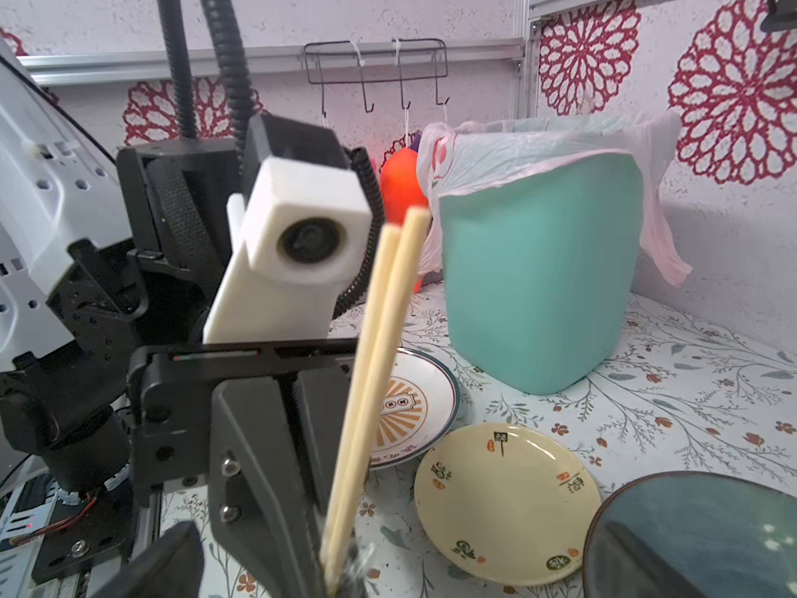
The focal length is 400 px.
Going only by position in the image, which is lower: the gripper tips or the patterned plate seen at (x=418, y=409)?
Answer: the gripper tips
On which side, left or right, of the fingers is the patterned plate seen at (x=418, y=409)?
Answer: right
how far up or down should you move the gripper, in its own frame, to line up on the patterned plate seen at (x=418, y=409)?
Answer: down 20.1 centimeters
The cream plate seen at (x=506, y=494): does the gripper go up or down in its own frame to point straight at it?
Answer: down
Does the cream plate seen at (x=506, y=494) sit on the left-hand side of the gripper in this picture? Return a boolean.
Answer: false
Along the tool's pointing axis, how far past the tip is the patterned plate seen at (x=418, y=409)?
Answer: 30.3 centimeters
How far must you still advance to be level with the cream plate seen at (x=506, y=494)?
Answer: 19.2 centimeters
